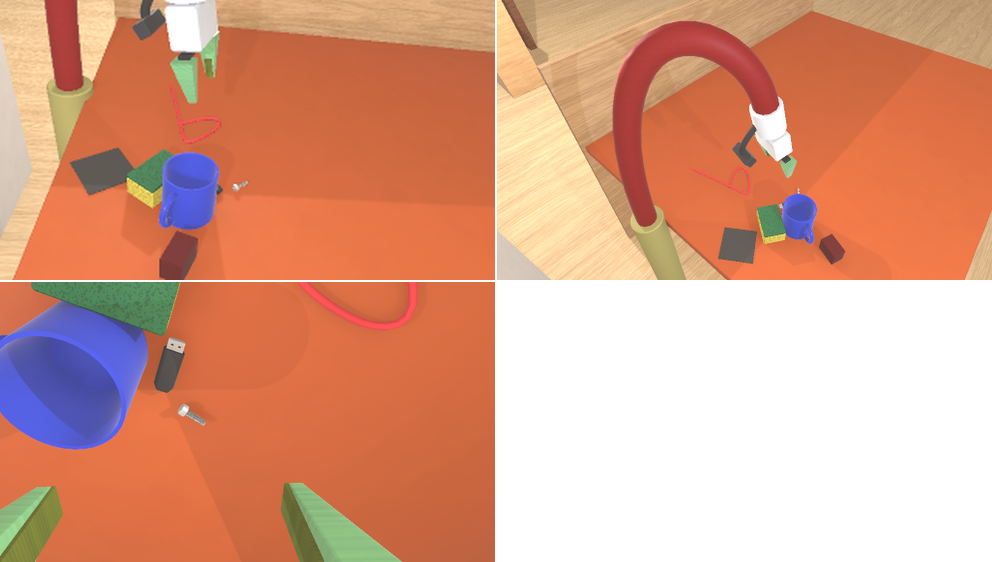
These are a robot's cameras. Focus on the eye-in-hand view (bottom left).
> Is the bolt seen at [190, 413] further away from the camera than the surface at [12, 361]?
yes
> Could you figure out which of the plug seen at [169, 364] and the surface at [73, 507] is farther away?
That would be the surface at [73, 507].
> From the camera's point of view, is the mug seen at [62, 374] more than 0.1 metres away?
yes
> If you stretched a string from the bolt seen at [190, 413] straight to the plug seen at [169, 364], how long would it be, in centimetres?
Approximately 5.5 centimetres.
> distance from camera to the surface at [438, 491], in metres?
Around 0.396 metres.
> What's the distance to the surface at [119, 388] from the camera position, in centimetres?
Roughly 17.5 centimetres.
